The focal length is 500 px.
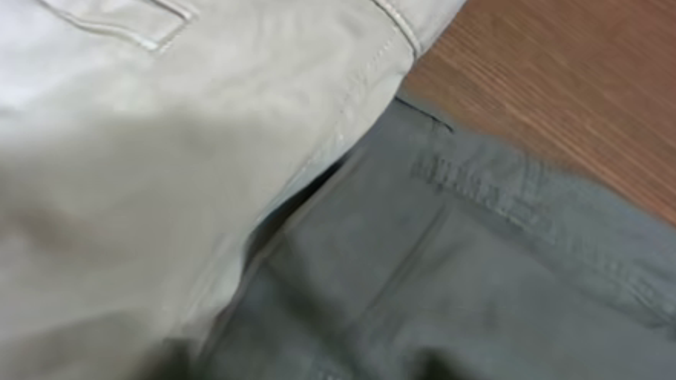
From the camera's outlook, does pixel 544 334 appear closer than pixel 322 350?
No

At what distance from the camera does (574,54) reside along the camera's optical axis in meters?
0.273

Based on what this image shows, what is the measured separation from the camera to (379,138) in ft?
0.761

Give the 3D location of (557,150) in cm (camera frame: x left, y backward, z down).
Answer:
(-11.0, -25.7, -2.0)

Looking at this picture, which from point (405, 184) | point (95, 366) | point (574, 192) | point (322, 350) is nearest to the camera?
point (95, 366)

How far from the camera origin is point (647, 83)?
0.283m

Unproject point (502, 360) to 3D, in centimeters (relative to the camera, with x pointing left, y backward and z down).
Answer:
(-7.3, -22.6, 7.7)

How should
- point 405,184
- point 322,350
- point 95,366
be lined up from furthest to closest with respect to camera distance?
1. point 405,184
2. point 322,350
3. point 95,366

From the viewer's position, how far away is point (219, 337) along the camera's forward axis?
0.643 ft

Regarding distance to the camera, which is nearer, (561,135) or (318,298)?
(318,298)

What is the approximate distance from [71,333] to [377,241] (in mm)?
127

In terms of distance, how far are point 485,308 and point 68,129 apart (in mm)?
191

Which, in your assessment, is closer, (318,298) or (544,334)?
(318,298)

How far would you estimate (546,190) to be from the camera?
0.251 m

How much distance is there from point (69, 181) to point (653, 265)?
27.4cm

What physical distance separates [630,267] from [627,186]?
0.042 meters

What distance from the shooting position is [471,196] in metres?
0.239

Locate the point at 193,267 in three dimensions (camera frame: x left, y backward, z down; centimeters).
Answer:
(5.2, -17.8, 2.8)

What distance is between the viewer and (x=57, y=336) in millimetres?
173

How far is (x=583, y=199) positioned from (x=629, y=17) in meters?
0.116

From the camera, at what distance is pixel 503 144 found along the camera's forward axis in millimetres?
250

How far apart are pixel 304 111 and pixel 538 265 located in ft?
0.454

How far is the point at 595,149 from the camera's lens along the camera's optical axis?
10.39 inches
